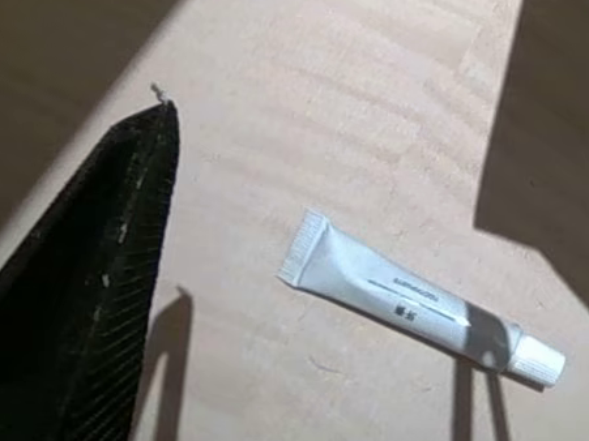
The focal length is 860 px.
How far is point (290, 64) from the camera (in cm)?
24.1
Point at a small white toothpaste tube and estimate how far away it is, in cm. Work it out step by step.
Pixel: (333, 268)
Edges: (293, 242), (545, 385)
Span in the image = √((545 − 293)² + (385 − 242)²) = 290 px
Actual span ≈ 7.2 cm
Distance = focal length × actual span ÷ span in the image = 860 × 7.2 ÷ 290 = 21.4 cm
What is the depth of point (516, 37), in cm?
24.9
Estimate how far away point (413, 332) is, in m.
0.21
